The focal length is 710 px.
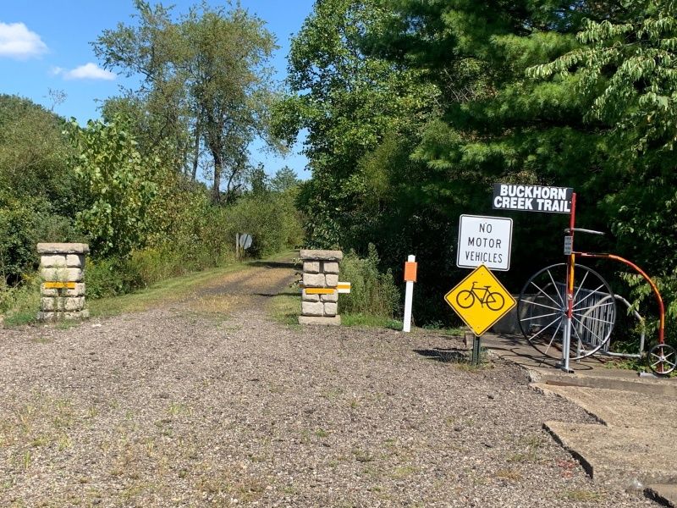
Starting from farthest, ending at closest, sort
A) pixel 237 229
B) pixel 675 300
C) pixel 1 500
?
pixel 237 229, pixel 675 300, pixel 1 500

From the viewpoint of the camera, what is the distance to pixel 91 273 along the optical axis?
16.9 m

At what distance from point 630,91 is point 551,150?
2.90 m

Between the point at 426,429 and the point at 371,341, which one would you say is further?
the point at 371,341

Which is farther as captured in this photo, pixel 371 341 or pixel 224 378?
pixel 371 341

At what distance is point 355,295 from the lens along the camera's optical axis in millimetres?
14203

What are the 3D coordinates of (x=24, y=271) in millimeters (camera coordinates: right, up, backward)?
(-8471, -469, -19203)

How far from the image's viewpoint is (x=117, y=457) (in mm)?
5176

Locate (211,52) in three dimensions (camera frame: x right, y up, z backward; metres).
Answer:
(-6.59, 10.39, -36.75)

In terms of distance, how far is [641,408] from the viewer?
745cm

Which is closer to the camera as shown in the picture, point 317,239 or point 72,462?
point 72,462

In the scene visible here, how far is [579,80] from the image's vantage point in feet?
35.9

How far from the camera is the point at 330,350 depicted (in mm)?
10094

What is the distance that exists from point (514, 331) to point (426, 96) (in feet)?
53.0

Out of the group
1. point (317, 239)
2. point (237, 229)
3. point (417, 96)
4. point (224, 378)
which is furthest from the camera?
point (237, 229)

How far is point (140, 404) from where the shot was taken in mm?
6742

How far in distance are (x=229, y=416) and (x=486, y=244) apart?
4694mm

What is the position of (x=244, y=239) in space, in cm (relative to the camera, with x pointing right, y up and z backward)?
(-453, 71, -3409)

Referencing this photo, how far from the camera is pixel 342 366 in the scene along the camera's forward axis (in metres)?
8.91

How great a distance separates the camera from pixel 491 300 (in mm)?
9094

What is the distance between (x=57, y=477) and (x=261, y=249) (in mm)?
32729

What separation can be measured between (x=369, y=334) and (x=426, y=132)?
6.96m

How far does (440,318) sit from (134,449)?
441 inches
